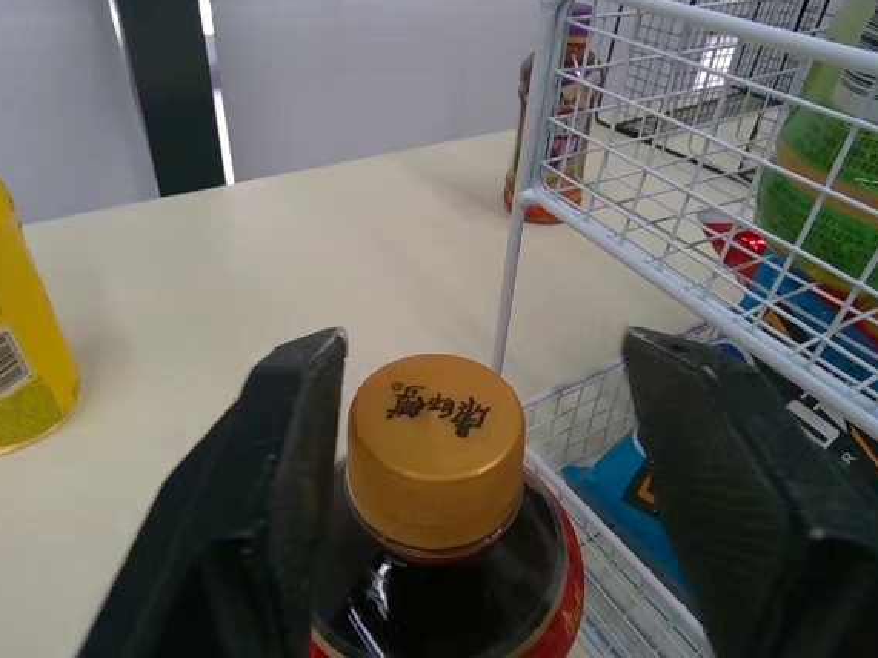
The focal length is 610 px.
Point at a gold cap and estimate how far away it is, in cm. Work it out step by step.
Location: (437, 423)
Opposite edges: (436, 355), (436, 549)
Size in pixels = 549 - 355 = 194 px
Physical size ≈ 3.0 cm
Depth = focal length × physical size / size in pixels = 610 × 3.0 / 194 = 9.4 cm
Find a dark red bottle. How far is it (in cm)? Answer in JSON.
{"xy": [454, 558], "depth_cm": 9.6}
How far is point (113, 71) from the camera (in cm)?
65.7
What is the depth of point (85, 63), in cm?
63.6
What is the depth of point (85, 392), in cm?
31.2
